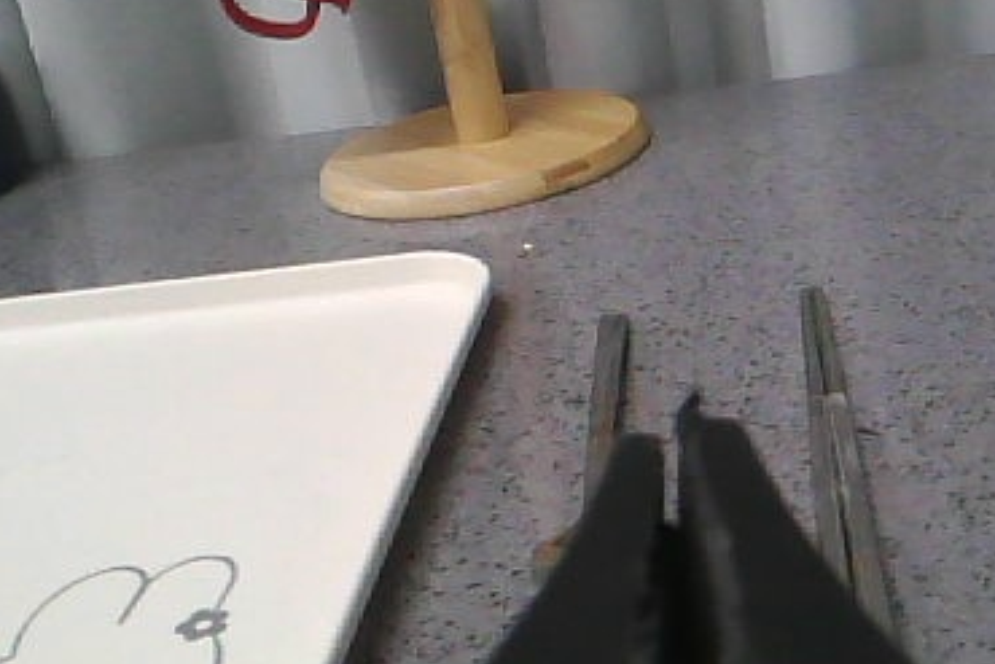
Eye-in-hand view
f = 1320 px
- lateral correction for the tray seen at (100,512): Left.
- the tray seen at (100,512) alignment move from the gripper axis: 152 mm left, 140 mm down.
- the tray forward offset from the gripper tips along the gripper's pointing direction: 202 mm.
